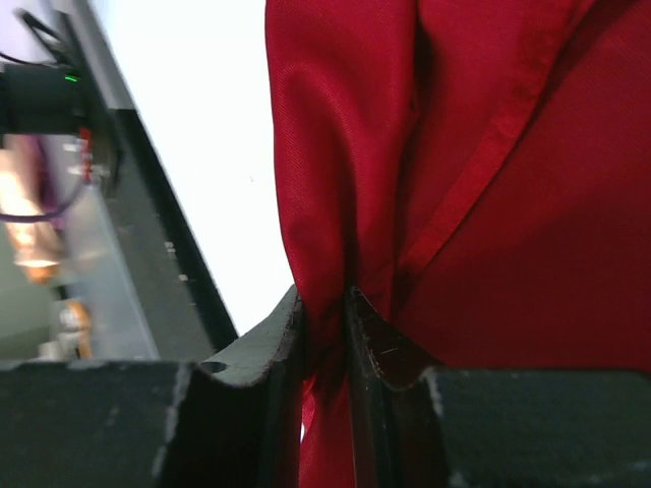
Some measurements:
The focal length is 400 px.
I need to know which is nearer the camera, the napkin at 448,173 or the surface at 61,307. The napkin at 448,173
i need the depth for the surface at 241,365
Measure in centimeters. Approx. 8 centimeters
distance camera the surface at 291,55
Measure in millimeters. Approx. 120 millimeters
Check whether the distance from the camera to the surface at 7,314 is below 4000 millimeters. Yes
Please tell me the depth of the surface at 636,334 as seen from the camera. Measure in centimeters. Approx. 9 centimeters
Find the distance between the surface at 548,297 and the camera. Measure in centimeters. Approx. 10 centimeters
